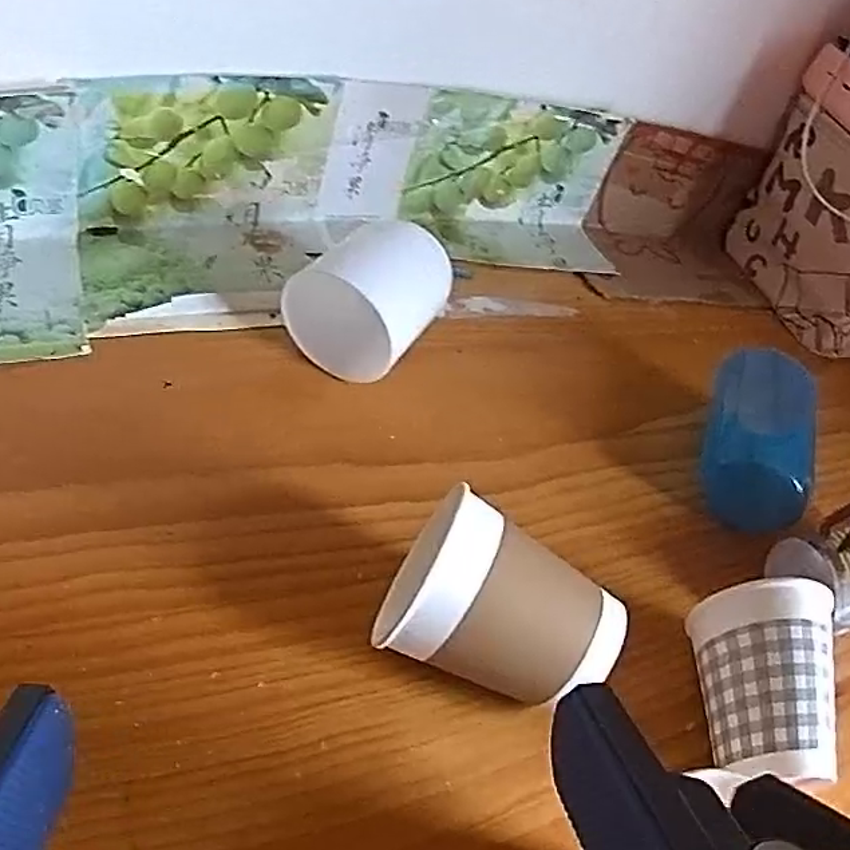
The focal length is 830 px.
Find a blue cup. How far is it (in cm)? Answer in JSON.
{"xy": [759, 431], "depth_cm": 39.0}
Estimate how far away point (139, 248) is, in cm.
46.3
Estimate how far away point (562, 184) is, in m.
0.54
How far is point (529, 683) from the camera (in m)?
0.30
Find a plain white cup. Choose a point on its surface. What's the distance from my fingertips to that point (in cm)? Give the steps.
Where the fingertips would meet: pixel (303, 699), depth: about 13.1 cm
Plain white cup: pixel (372, 292), depth: about 38.6 cm
Forward = object depth - fingertip depth = 38.6 - 13.1 = 25.5 cm
Right of the fingertips: about 3.2 cm
Down from the fingertips: about -12.7 cm
Straight-line distance = sqrt(forward^2 + right^2 + down^2) = sqrt(25.5^2 + 3.2^2 + (-12.7)^2) = 28.7 cm
